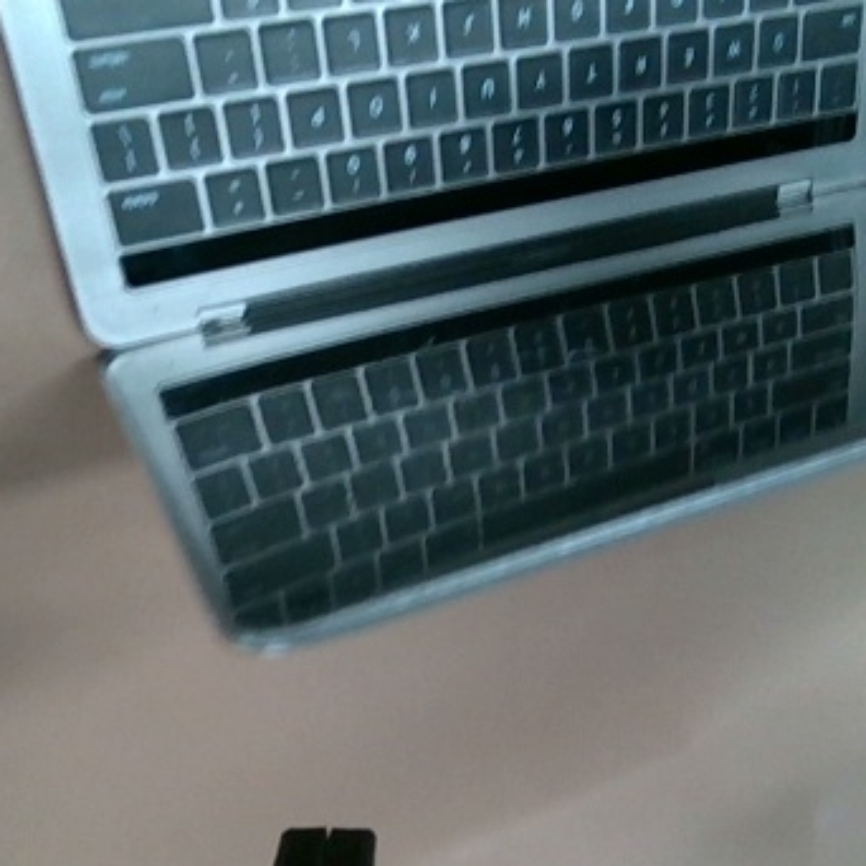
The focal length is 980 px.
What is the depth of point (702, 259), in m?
0.343
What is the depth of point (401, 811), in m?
0.430
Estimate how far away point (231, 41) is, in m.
0.275
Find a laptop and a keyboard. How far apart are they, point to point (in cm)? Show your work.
Laptop: at (469, 231), depth ≈ 32.6 cm
Keyboard: at (368, 467), depth ≈ 25.3 cm
Gap in the image plane ≈ 8.8 cm
Depth gap = 32.6 - 25.3 = 7.3 cm
Total distance = sqrt(gap in the image plane^2 + depth gap^2) = sqrt(8.8^2 + 7.3^2) = 11.4 cm
